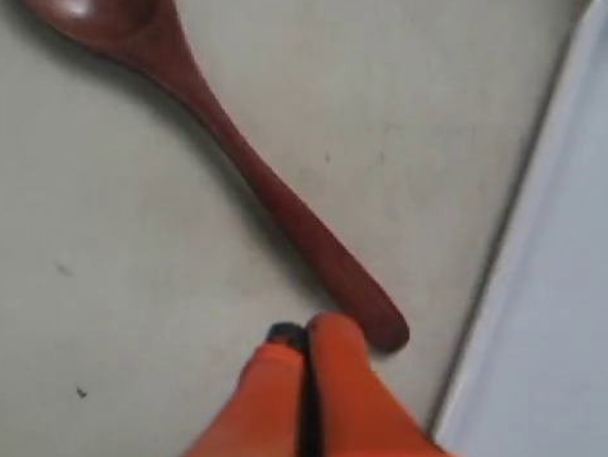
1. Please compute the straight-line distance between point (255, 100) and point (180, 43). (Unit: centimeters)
~3 cm
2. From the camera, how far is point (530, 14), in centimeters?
Somewhere near 21 cm.
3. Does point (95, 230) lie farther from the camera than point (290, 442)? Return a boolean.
True
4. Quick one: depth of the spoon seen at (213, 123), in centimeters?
Somewhere near 19 cm.
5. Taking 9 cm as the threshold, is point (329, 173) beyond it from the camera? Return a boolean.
True
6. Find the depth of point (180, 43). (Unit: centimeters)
Estimated at 18 cm.
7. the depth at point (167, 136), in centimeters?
Roughly 19 cm from the viewpoint.
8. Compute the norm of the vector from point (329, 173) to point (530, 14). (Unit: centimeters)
Roughly 9 cm.
